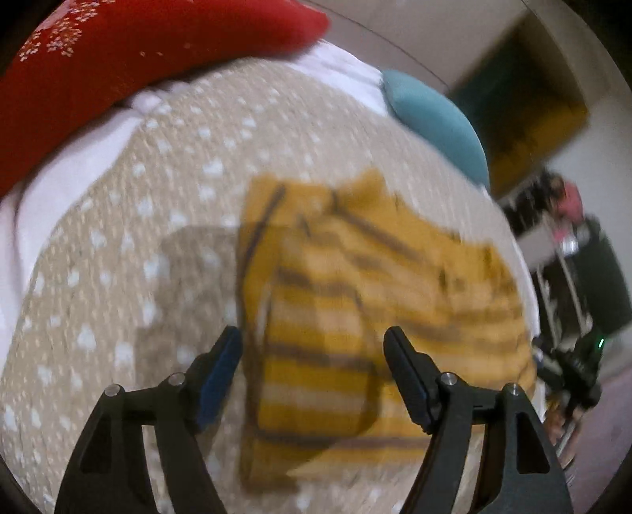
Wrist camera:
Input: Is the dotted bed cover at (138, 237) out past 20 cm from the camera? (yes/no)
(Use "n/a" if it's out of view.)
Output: No
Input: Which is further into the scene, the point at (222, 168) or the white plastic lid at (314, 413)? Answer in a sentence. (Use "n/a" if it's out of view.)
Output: n/a
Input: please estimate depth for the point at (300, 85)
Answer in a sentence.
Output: From where the picture was taken, the point at (300, 85) is about 31.8 cm away.
